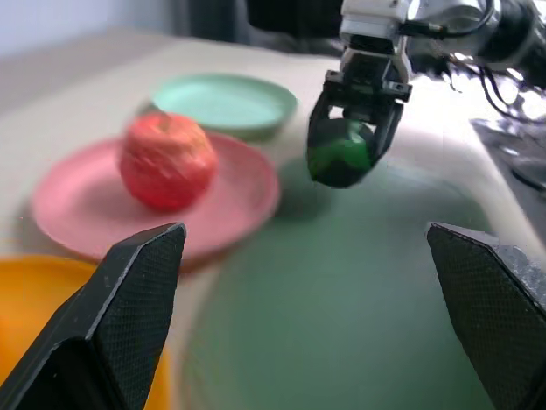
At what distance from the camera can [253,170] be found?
1.062 ft

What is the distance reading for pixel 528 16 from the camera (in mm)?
328

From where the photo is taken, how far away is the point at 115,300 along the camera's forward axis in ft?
0.205

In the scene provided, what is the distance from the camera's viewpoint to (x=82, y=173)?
30.0cm

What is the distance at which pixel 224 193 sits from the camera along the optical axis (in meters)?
0.308

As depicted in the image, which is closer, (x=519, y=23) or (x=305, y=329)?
(x=305, y=329)

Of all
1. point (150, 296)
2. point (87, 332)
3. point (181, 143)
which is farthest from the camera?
point (181, 143)

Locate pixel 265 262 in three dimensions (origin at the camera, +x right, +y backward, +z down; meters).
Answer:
(-0.005, -0.251, 0.041)

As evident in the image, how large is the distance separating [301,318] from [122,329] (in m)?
0.165

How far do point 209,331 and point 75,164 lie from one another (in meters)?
0.199

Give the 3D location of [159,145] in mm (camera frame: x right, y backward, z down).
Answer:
(-81, -246, -42)

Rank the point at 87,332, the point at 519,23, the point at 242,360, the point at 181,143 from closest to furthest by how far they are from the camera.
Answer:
the point at 87,332 → the point at 242,360 → the point at 181,143 → the point at 519,23

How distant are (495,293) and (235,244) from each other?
0.676 feet

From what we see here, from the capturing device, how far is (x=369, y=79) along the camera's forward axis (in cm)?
28.9

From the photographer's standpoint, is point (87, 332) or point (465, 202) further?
point (465, 202)

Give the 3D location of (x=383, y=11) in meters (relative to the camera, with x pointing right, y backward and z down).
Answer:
(0.084, -0.261, -0.148)

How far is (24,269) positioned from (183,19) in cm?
102.8

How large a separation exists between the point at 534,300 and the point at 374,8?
26.6cm

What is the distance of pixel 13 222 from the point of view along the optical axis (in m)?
0.260

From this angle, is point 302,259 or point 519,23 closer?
point 302,259

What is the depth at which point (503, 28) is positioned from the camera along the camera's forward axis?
0.332 metres

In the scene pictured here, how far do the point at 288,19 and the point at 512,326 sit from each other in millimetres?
886

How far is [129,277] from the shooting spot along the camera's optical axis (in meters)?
0.068
